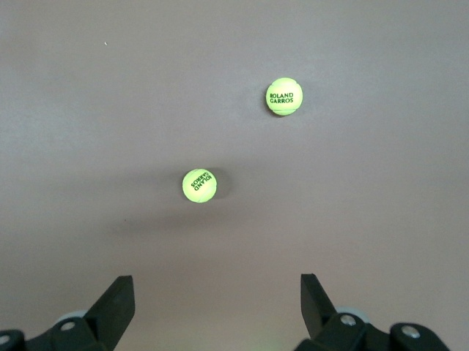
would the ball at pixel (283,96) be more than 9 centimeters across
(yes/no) No.
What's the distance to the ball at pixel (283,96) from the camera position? 51.1 centimeters.
